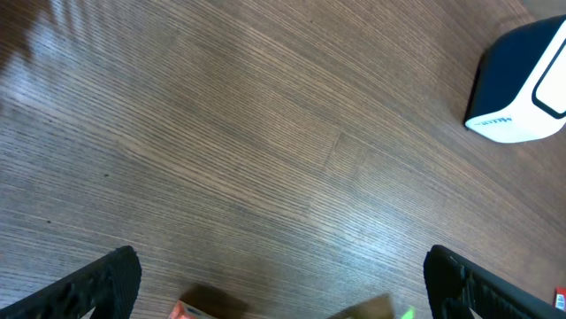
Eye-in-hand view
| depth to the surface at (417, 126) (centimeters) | 31.6 |
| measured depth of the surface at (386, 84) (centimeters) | 29.7 |
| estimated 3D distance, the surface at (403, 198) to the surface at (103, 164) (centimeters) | 28.4 |
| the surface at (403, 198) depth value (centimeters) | 31.3 |
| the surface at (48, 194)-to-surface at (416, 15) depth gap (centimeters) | 11.8 |
